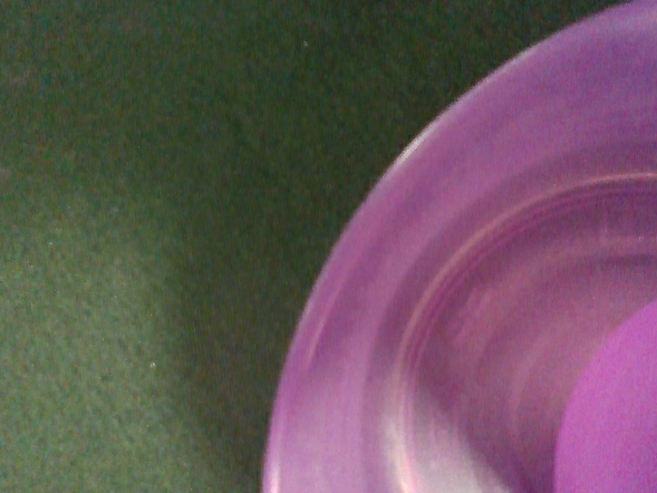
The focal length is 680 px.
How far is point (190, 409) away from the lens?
121mm

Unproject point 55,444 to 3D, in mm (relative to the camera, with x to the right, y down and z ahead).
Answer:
(-48, 35, 121)

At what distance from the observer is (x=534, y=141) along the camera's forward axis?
98 millimetres

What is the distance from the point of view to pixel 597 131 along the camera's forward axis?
10.2 cm

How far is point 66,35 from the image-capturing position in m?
0.122

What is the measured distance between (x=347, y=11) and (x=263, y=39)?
0.61 inches

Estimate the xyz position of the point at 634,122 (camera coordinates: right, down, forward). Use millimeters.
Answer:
(45, -18, 102)

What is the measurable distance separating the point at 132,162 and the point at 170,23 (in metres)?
0.025

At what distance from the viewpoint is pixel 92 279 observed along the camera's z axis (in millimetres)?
121

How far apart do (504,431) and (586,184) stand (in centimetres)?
4.4

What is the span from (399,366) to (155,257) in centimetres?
4.7

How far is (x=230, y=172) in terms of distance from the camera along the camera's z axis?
0.121 metres

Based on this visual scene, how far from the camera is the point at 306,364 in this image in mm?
78

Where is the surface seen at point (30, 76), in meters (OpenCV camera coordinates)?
(-0.053, -0.030, 0.122)

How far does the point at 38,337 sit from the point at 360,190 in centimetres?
6.3

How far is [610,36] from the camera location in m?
0.078

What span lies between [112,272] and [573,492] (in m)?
0.089

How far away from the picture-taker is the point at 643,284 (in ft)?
0.386
